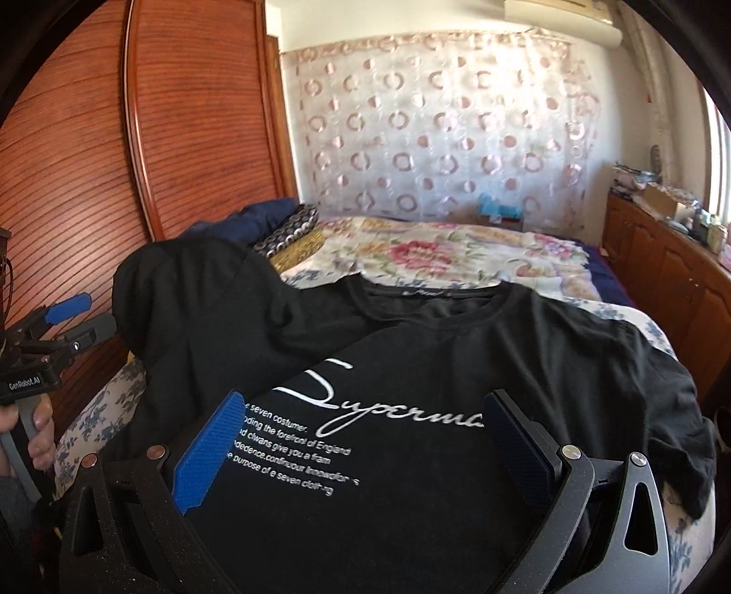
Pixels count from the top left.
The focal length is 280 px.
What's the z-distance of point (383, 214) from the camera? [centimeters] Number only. 202.8
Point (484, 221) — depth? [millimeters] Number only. 1669
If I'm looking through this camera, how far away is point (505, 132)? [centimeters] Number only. 141.1
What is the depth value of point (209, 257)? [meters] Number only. 0.296
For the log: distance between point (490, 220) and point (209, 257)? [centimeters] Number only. 174.0
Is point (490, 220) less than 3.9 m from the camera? yep
